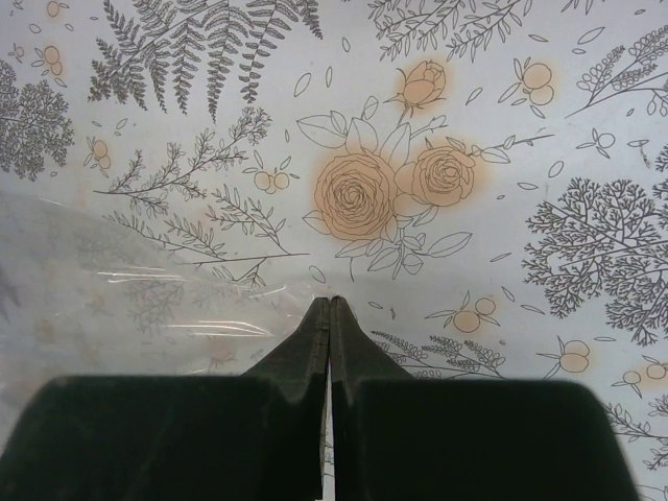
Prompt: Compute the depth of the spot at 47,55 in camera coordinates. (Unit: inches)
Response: 9.2

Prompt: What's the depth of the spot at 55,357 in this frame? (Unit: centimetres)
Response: 27.8

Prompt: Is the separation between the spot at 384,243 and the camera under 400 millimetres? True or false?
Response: True

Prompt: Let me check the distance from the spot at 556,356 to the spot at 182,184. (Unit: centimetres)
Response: 20.2

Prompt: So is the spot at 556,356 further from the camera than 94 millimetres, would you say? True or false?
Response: True

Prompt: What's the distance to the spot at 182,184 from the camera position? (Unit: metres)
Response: 0.221

